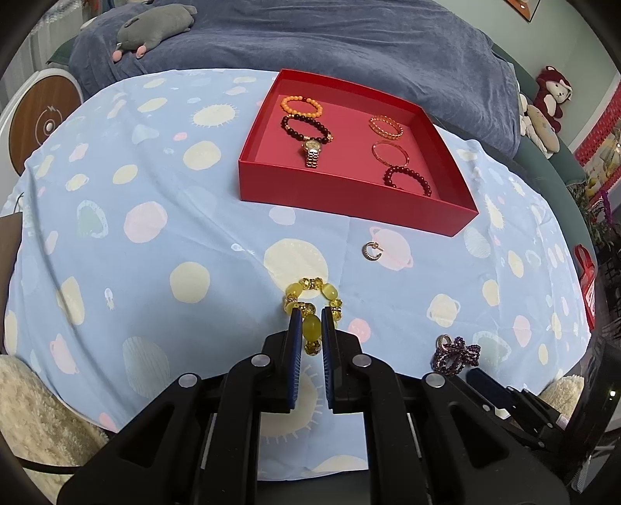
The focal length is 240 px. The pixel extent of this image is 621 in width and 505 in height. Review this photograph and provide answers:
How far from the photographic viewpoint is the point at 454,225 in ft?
0.739

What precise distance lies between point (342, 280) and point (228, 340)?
10.2 centimetres

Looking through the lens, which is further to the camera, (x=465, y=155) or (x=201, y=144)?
(x=465, y=155)

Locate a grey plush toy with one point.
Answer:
(155,28)

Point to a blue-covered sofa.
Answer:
(310,35)

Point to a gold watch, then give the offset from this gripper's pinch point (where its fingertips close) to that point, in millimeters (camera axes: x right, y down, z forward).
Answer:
[311,152], offset (1, -144, 113)

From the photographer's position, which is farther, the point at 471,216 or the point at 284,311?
the point at 471,216

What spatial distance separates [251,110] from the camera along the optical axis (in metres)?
0.289

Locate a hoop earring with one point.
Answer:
(372,250)

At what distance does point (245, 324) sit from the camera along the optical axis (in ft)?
0.529

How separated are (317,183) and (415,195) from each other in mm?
87

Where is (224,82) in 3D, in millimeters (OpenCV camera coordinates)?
(-156, -309, 331)

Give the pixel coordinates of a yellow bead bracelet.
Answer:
(313,301)

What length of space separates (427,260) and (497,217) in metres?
0.213

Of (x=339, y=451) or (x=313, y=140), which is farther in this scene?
(x=313, y=140)

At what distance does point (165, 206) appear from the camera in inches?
7.55

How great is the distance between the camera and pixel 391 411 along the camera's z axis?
0.052 metres

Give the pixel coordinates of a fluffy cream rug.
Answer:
(35,419)

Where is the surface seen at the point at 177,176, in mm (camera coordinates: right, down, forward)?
(-137, -78, 210)

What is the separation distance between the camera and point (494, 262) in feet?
0.803

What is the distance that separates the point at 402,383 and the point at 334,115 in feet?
1.165

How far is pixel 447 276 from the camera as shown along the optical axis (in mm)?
219

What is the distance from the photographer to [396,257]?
21.6 centimetres
